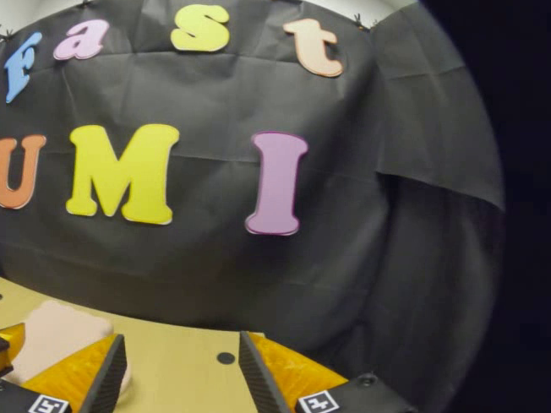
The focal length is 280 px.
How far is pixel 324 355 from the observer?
91.2 centimetres

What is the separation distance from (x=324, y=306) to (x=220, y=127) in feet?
2.30

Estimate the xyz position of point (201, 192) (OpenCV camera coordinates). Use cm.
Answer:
(-20.0, -4.7, 74.2)

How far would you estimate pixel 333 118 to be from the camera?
80.4cm

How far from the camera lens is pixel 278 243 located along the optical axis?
0.81 metres

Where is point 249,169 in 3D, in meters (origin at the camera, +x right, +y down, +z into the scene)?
(-0.067, -0.116, 0.759)

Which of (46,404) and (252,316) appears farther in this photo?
(252,316)

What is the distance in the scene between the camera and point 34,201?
2.192 feet

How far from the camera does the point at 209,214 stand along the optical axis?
29.40 inches

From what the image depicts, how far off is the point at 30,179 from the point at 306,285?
1.00 meters

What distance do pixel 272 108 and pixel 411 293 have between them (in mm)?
792

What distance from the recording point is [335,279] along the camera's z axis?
2.840ft

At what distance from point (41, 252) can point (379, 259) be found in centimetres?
119.3

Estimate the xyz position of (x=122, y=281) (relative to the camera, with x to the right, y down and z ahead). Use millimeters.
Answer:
(-458, 258, 722)

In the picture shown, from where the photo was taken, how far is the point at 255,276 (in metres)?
0.80

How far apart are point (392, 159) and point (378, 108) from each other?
20.1 cm

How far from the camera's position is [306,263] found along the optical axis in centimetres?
83.7

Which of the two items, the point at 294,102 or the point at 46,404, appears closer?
the point at 46,404

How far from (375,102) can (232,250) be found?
75.8cm

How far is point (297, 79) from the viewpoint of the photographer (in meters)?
0.78
